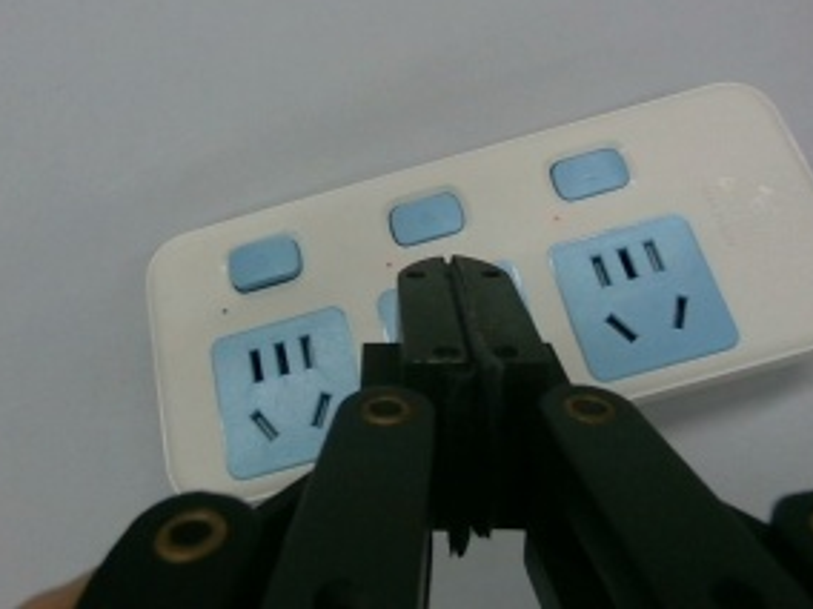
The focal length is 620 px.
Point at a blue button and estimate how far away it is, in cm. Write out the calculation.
Position in the image: (588, 172)
Edge pixels: (557, 185), (622, 163)
Size in pixels = √((622 − 557)² + (185 − 163)²) = 69 px
True size ≈ 1.7 cm
Depth = focal length × true size ÷ size in pixels = 620 × 1.7 ÷ 69 = 15.3 cm
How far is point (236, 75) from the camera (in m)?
0.22
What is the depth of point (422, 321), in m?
0.09
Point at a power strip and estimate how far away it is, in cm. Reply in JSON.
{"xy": [648, 213], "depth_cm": 14.9}
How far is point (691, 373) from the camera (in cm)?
13.5
